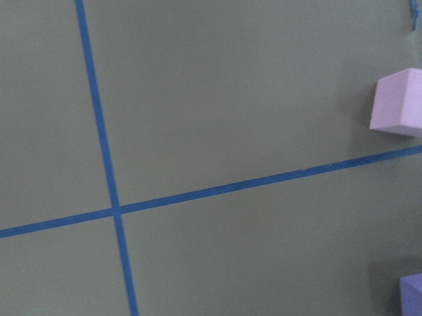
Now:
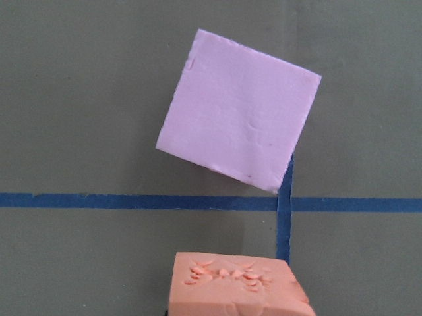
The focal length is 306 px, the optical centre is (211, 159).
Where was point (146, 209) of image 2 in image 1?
[363, 164]
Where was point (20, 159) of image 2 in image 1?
[293, 152]
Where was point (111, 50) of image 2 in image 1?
[330, 86]
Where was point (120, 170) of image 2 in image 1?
[345, 147]
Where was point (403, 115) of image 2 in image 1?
out of view
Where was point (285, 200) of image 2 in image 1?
out of view
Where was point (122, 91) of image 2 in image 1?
[339, 106]
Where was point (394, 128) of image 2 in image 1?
out of view
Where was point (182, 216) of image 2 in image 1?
[382, 165]
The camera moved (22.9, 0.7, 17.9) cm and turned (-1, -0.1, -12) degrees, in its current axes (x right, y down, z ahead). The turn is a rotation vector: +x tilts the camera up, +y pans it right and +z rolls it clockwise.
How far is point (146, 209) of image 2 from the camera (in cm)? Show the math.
Same point in image 1: (363, 164)
Lens distortion: small
With the camera's turn undone = (363, 164) rotated by (1, 0.1, 12) degrees = (360, 190)
Disparity in x = 360 - 146 = 214 px
Pixels from centre = 360 - 211 = 149 px
Depth = (focal length * move right - pixels from centre * move ahead) / disparity = (306 * 22.9 - 149 * 17.9) / 214 = (7007.4 - 2667.1) / 214 = 4340.3 / 214 = 20.3 cm
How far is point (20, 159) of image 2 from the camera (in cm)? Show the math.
Same point in image 1: (293, 152)
Lens distortion: small
With the camera's turn undone = (293, 152) rotated by (1, 0.1, 12) degrees = (294, 164)
Disparity in x = 294 - 20 = 274 px
Pixels from centre = 294 - 211 = 83 px
Depth = (focal length * move right - pixels from centre * move ahead) / disparity = (306 * 22.9 - 83 * 17.9) / 274 = (7007.4 - 1485.7) / 274 = 5521.7 / 274 = 20.2 cm
